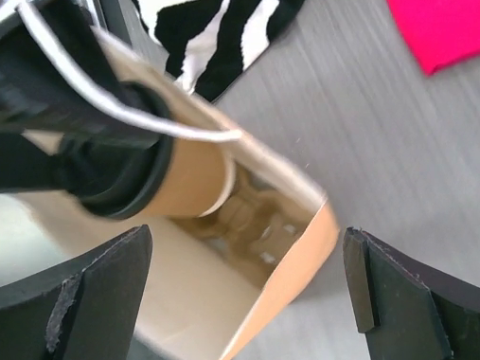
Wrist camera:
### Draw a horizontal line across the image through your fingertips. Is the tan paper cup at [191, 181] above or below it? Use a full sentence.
In the image, the tan paper cup at [191, 181] is above the fingertips.

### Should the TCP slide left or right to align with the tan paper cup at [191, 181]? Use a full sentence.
To bring the tool in line with the tan paper cup at [191, 181], nudge it left.

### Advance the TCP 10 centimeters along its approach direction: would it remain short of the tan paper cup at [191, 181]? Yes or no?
No

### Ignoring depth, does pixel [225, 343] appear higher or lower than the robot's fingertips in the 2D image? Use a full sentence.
In the 2D image, pixel [225, 343] appears lower than the robot's fingertips.

